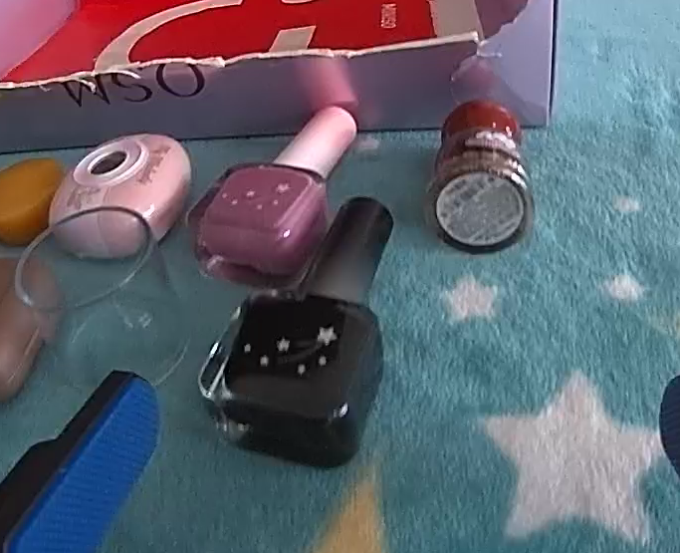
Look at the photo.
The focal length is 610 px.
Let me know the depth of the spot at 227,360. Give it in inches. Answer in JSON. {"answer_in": 5.1}
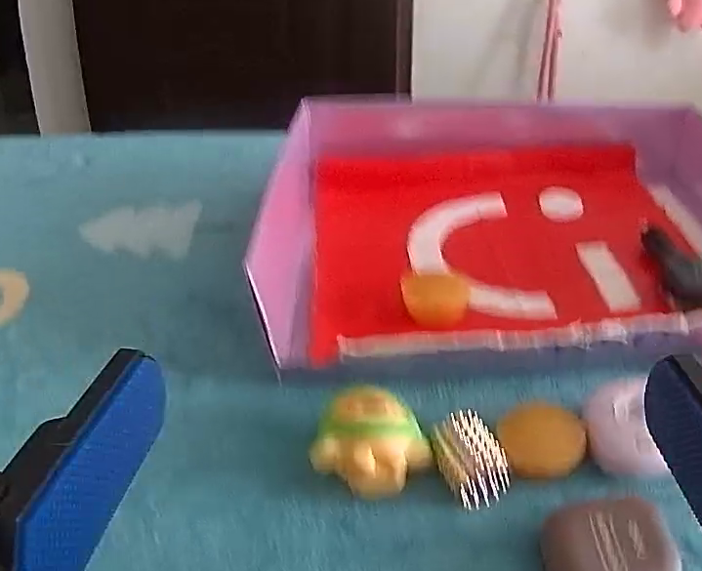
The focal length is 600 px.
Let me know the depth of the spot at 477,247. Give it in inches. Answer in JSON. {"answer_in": 15.1}
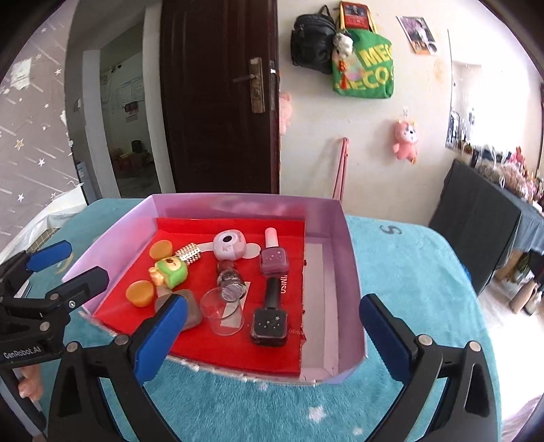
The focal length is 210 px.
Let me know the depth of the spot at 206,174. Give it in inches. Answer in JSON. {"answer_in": 45.0}
